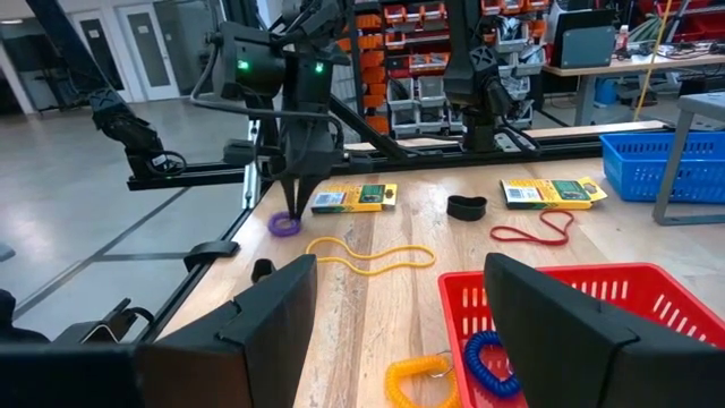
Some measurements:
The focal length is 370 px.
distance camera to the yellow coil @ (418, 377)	0.258m
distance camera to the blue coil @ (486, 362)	0.260m
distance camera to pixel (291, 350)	0.082m
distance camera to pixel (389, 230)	0.453m
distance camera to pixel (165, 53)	4.651m
